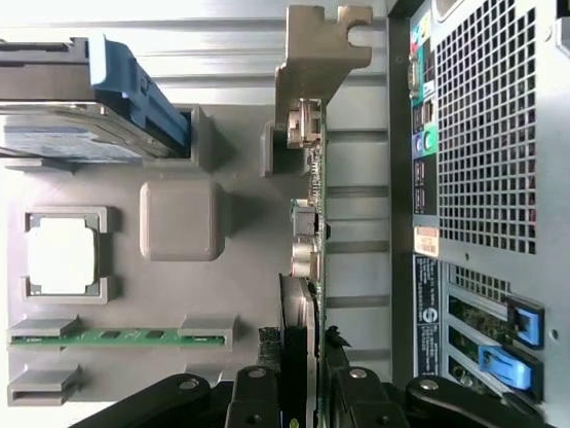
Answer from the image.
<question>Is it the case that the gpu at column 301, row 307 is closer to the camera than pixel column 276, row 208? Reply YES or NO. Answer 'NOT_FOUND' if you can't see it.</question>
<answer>YES</answer>
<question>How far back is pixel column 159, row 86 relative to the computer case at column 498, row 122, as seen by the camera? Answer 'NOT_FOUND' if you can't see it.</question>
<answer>11.1cm, approximately.</answer>
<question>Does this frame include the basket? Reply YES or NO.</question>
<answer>NO</answer>
